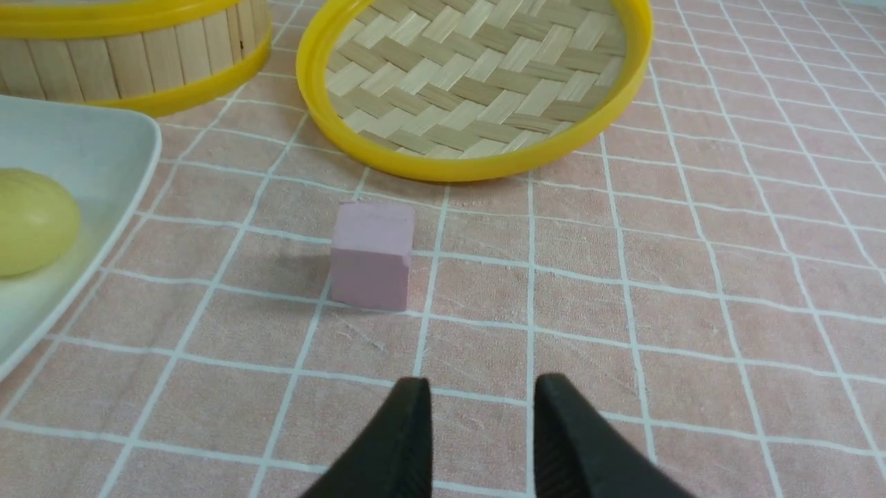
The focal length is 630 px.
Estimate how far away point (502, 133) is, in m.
0.374
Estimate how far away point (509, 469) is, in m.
0.235
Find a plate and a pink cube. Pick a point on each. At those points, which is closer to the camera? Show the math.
Plate: pixel (70, 139), depth ≈ 33.5 cm
Pink cube: pixel (372, 252), depth ≈ 26.4 cm
Comparison: 26.4 < 33.5
Closer: pink cube
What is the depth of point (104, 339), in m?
0.259
